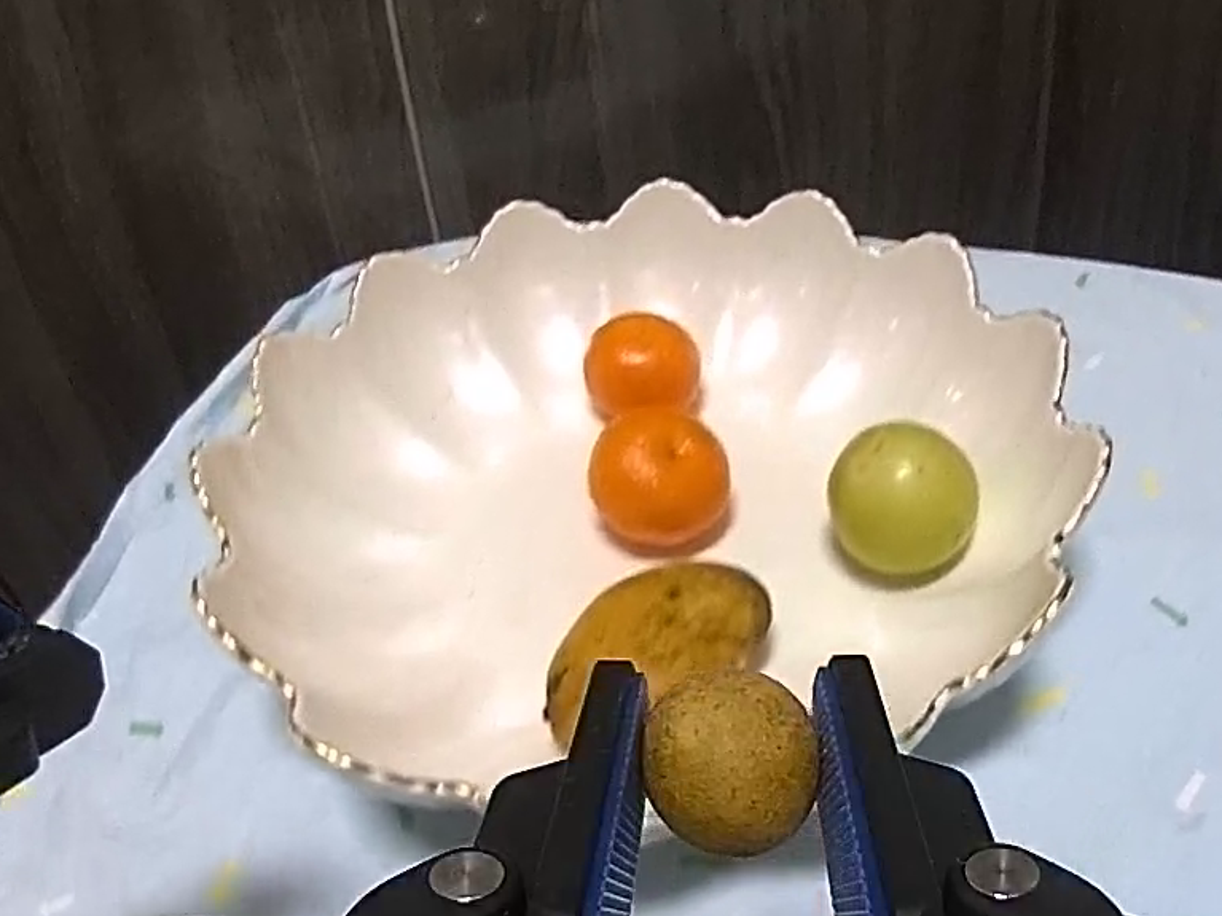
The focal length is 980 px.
To get the green fruit at column 902, row 493 more centred, should the arm rotate the camera a bit right?

Yes

In a list sorted by decreasing x-coordinate, would an object exactly at the image centre come after or before the green fruit at column 902, row 493?

After

Would turning the camera to the left make the white scalloped bowl at column 415, row 544 drift toward the edge of the frame?

No

